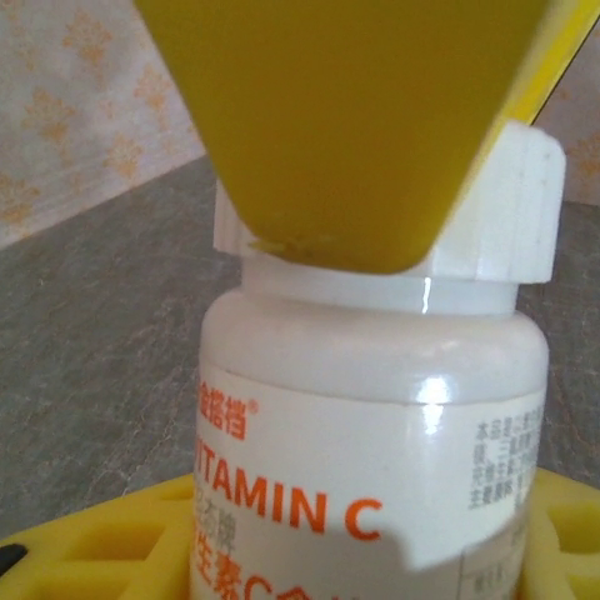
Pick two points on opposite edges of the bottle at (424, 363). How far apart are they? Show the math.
True size ≈ 4.1 cm
Opposite edges: (200, 353), (546, 369)
Size in the image = sqrt((546 - 200)^2 + (369 - 353)^2) = 346 px
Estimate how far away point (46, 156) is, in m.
0.497
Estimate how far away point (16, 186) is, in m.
0.477
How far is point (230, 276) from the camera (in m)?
0.419
